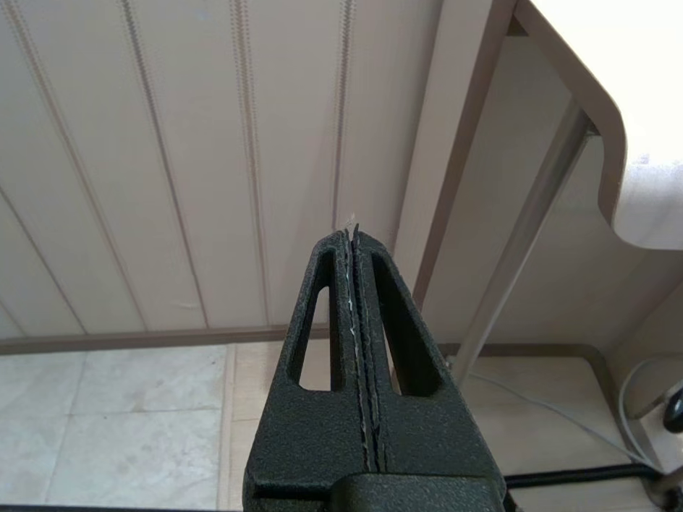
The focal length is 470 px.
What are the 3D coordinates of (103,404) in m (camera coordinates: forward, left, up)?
(0.875, 0.464, -0.289)

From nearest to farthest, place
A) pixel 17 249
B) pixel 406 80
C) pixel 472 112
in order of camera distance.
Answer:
pixel 472 112 → pixel 406 80 → pixel 17 249

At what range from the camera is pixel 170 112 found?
60.5cm

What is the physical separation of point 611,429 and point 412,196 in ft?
2.058

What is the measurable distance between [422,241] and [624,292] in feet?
1.601

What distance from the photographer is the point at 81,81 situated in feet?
1.837

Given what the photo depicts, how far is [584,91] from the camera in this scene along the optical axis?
0.282 m

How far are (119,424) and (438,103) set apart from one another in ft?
2.558

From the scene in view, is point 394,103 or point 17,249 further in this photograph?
point 17,249

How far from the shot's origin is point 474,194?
2.278ft

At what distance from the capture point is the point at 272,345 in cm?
99.3

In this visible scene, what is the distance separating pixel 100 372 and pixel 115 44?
0.659 m

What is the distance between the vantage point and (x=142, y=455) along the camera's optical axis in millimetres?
815

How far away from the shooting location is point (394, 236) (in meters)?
0.819

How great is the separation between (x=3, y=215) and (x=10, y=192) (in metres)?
0.055

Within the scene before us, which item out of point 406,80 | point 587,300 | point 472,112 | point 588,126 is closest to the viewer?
point 588,126

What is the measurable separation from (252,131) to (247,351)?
50.1 cm

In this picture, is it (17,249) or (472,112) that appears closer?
(472,112)

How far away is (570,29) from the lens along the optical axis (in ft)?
1.022

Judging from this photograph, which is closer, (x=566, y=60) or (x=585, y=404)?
(x=566, y=60)

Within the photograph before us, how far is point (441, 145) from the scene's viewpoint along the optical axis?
20.68 inches

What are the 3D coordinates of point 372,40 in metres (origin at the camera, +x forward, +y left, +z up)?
(0.569, -0.035, 0.256)

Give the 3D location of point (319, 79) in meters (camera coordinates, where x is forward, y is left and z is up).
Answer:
(0.597, 0.030, 0.222)
